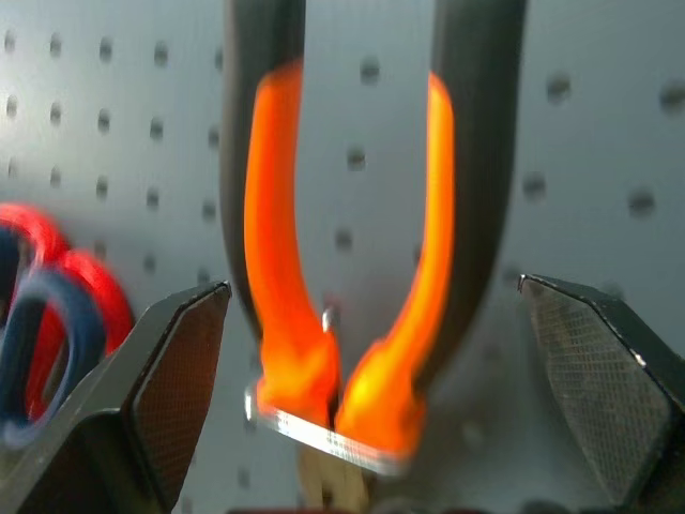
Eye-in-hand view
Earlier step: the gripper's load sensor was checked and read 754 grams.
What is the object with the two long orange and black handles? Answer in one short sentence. It is a pair of pliers.
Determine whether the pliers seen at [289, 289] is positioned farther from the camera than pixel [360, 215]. no
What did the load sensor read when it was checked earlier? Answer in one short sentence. The load sensor read 754 grams.
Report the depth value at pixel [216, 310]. Roughly 9.1 centimeters.
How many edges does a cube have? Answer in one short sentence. A cube has 12 edges.
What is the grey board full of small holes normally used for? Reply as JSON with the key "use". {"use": "hanging and organizing tools"}
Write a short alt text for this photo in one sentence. A pair of pliers with orange and black handles hangs on a grey pegboard between two dark gripper fingers.
